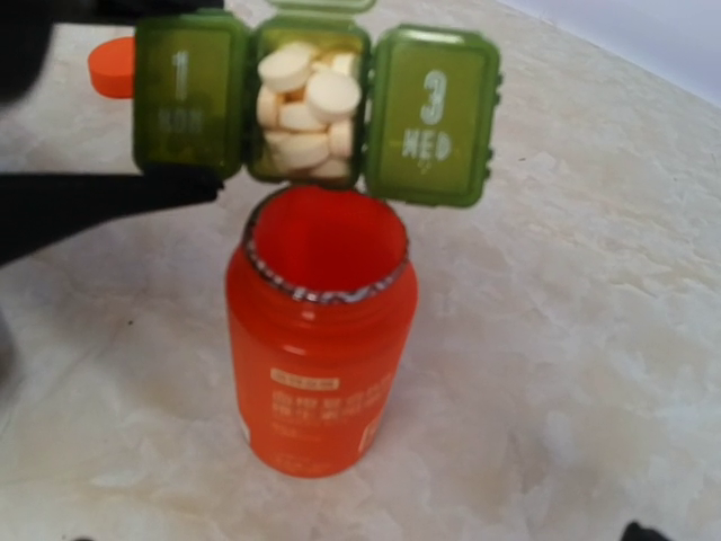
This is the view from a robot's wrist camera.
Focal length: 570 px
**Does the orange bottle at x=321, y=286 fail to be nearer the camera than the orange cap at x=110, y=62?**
no

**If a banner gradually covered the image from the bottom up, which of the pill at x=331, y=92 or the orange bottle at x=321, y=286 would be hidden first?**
the orange bottle

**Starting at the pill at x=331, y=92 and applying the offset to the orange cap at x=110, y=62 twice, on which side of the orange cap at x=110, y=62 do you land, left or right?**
left

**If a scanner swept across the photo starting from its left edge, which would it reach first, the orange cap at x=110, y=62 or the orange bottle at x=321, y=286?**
the orange cap

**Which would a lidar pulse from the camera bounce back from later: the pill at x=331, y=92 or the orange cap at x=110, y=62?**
the orange cap

